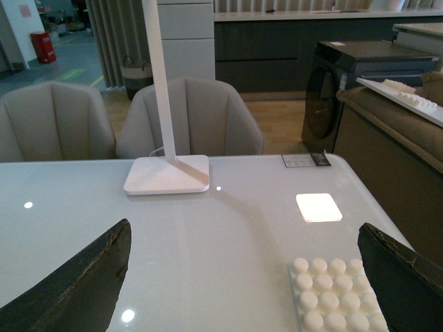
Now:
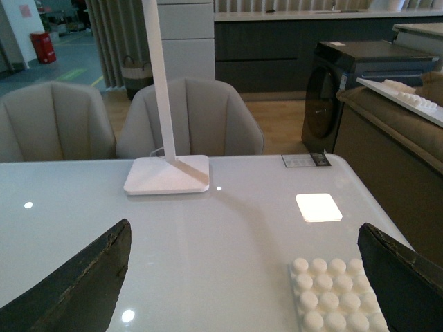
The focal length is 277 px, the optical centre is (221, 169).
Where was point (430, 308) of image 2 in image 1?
on the gripper
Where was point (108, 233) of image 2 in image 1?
on the gripper
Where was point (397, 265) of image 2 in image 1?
on the gripper
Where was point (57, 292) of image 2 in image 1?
on the gripper
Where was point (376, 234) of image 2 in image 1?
on the gripper
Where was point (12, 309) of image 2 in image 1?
on the gripper
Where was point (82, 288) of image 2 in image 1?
on the gripper
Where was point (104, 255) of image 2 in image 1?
on the gripper
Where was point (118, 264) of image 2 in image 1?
on the gripper
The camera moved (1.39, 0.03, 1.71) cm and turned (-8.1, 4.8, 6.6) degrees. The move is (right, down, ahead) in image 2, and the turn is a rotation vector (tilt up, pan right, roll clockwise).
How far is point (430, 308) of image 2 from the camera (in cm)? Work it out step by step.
Same point in image 1: it moves with the camera, so can't triangulate
Depth ≈ 7.0 cm
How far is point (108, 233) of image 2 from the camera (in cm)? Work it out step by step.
Same point in image 1: it moves with the camera, so can't triangulate
Depth ≈ 8.9 cm
